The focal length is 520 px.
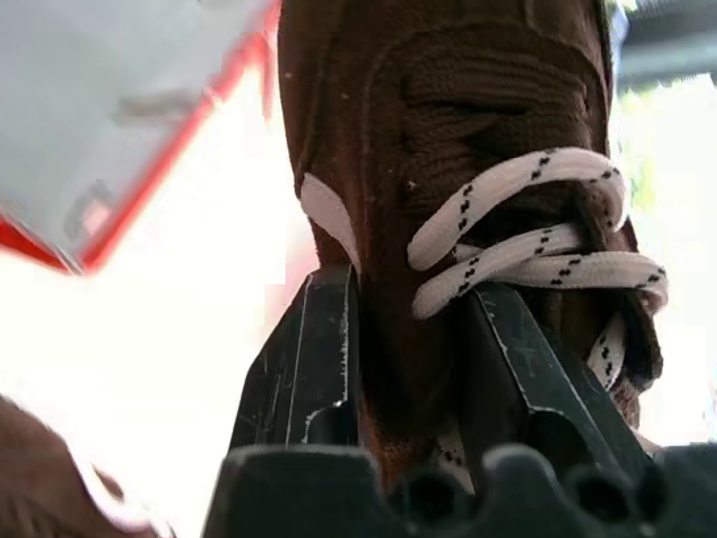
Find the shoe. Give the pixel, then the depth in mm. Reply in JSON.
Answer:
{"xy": [450, 117], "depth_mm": 88}

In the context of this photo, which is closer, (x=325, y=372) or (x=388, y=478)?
(x=325, y=372)

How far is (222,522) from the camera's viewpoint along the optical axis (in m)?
0.05

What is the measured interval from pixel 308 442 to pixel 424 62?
0.07 metres

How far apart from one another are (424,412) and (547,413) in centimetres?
2.9

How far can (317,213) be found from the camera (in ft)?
0.31

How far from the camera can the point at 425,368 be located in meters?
0.09

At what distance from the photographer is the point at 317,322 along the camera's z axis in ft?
0.24

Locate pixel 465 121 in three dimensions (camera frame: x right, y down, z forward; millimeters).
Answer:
(18, -25, 89)

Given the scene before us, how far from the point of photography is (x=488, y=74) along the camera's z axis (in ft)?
0.29

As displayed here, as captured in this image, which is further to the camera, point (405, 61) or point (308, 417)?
point (405, 61)

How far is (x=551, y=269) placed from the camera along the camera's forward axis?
0.276 feet

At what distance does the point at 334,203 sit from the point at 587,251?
0.144ft

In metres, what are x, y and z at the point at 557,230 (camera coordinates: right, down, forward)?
(0.033, -0.006, 0.086)

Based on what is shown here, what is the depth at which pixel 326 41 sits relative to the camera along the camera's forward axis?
0.09 metres

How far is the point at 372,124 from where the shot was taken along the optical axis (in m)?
0.09
